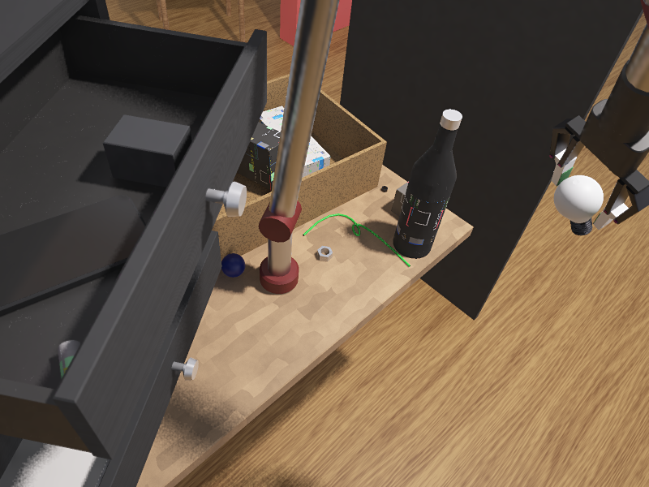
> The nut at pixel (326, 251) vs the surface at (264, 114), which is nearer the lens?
The nut at pixel (326, 251).
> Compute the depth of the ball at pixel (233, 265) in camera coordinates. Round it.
91 cm.
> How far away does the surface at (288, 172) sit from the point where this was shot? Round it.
72 cm.
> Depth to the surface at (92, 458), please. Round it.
60 cm.
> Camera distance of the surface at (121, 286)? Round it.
30 cm.
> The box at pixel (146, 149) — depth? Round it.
44 cm.
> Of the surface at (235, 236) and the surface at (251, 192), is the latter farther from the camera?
Yep.
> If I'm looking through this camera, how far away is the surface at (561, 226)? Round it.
212 cm.
